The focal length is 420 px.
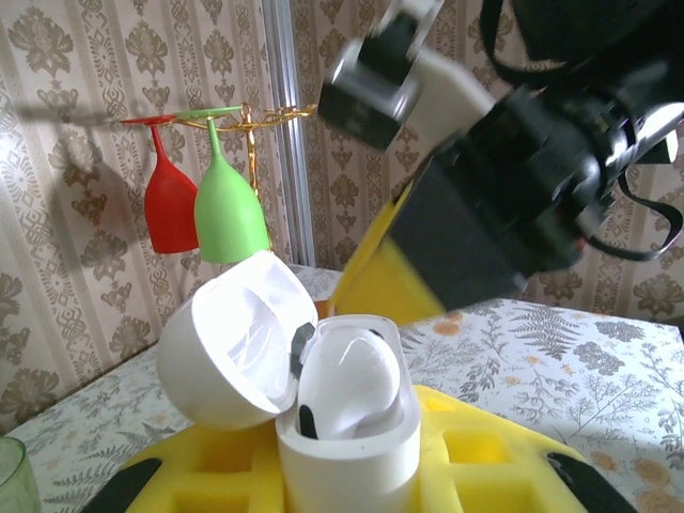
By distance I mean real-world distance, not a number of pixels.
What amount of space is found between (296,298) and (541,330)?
61.8cm

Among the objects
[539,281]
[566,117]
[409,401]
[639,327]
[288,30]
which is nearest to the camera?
[409,401]

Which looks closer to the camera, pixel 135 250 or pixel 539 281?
pixel 135 250

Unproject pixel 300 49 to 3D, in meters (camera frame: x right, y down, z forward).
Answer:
(-0.088, -0.409, 0.816)

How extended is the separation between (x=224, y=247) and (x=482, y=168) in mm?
369

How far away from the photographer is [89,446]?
18.16 inches

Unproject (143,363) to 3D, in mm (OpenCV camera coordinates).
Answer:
(-296, 156, 606)

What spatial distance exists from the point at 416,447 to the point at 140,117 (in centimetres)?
67.6

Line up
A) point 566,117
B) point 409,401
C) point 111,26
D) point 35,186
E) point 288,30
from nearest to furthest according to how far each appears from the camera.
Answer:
point 409,401
point 566,117
point 35,186
point 111,26
point 288,30

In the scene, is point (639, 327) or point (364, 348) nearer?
point (364, 348)

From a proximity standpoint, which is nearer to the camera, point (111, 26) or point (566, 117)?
point (566, 117)

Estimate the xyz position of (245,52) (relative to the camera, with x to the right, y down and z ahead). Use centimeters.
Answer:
(-18.6, -37.9, 76.7)

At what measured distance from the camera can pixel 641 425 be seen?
43.7cm

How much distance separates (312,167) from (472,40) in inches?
15.50

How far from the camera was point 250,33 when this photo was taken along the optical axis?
773mm

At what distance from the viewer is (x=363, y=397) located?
5.8cm

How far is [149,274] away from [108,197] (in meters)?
0.133

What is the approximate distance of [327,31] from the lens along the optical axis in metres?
0.775

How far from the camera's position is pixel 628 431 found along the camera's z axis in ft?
1.412

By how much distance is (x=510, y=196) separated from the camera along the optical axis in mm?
156

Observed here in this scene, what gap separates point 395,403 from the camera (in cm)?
6.0

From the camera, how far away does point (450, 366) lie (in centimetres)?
55.5

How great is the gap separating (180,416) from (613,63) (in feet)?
1.724
